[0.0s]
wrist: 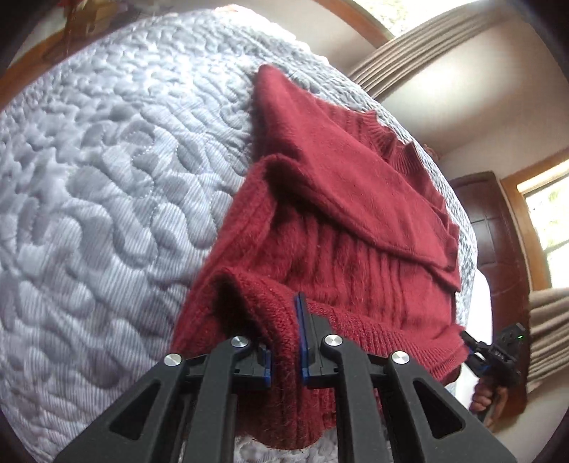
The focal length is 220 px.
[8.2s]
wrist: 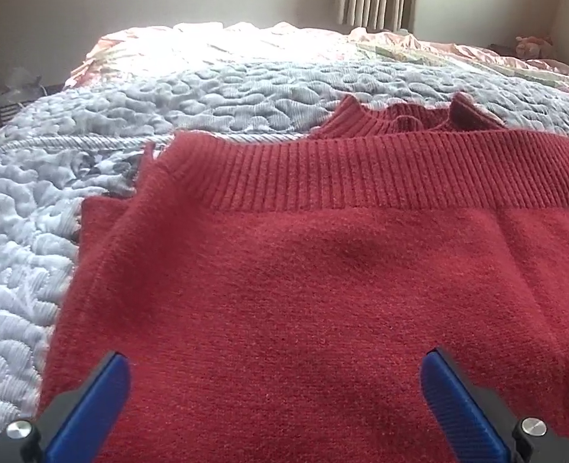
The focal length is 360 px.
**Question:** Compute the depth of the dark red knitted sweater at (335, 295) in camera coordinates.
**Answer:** 7.0 in

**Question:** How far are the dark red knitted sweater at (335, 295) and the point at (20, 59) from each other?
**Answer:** 88.2 in

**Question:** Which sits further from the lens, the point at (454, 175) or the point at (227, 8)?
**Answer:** the point at (227, 8)

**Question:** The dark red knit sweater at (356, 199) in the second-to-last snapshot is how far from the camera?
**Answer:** 8.0 in

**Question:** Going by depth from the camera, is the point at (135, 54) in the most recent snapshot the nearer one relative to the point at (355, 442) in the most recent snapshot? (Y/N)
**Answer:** N

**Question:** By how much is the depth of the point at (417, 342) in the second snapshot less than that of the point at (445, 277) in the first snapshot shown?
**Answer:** 5.8 in

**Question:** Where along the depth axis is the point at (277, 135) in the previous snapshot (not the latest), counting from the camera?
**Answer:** 5.8 in

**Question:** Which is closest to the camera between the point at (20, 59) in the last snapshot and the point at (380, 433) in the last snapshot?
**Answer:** the point at (380, 433) in the last snapshot

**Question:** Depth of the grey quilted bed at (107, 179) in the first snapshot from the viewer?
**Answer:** 3.1 in

